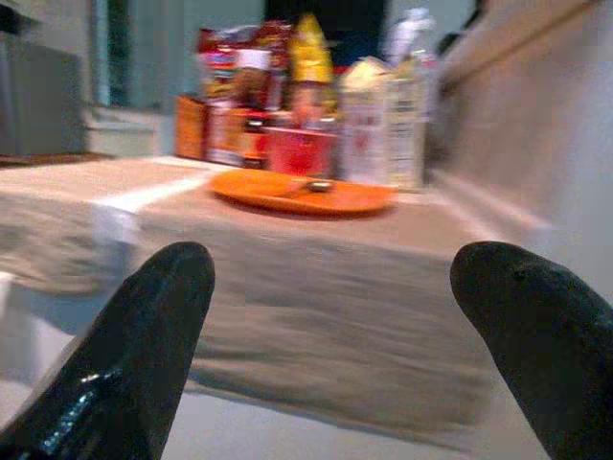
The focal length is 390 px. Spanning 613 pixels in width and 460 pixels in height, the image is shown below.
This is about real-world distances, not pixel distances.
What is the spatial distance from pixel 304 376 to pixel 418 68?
484 millimetres

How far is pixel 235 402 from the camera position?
39.5cm

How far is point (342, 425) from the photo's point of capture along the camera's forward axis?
15.05 inches

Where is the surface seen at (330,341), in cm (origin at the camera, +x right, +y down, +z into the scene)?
(2.2, 10.5, 35.3)

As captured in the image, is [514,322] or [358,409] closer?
[514,322]

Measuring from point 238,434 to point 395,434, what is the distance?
0.532 ft

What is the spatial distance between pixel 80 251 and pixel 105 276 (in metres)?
0.033

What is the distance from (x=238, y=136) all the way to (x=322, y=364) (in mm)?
498

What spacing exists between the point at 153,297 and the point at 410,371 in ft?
1.078

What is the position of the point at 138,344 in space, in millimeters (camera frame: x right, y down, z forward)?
(-26, 18, 60)

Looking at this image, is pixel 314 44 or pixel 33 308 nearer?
pixel 33 308

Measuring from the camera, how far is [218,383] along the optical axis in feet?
1.277

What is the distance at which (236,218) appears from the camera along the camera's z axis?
0.348 m

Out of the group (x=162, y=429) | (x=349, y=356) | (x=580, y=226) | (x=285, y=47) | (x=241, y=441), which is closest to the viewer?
(x=162, y=429)

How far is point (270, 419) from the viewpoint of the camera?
15.55 inches

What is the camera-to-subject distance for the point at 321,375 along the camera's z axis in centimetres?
36.4

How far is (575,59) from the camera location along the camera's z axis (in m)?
0.295

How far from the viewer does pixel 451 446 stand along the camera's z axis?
371 mm

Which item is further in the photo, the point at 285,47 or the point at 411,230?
the point at 285,47

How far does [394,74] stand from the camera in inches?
23.95

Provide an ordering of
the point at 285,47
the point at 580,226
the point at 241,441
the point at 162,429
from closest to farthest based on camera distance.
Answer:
the point at 162,429 < the point at 580,226 < the point at 241,441 < the point at 285,47

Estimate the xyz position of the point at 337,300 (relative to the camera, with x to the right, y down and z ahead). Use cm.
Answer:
(2.7, 6.6, 34.2)

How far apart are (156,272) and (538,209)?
31.6 cm
